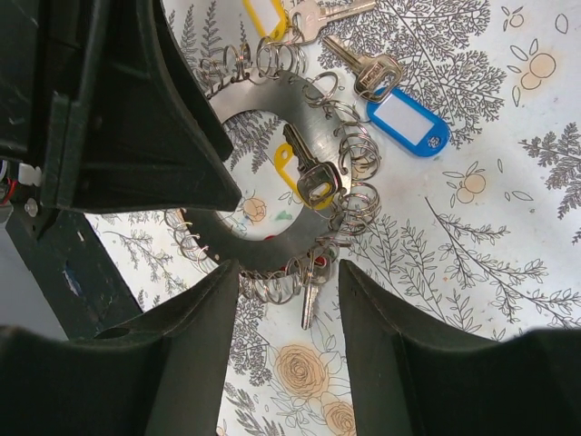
**To place the small key at (372, 70) at the yellow key at (283, 154), which direction across the image would it travel, left or right?**
left

**Toward the yellow-tagged key at (267, 13), how far does the small key at (372, 70) need to go in each camera direction: left/right, up/down, forward/back? (in cm) A rough figure will do.**
6 left, then 5 up, then 3 forward

**Which way, up or down in the image, would the small key at (372, 70) have to slide to end up at the yellow key at (283, 154)?**
down

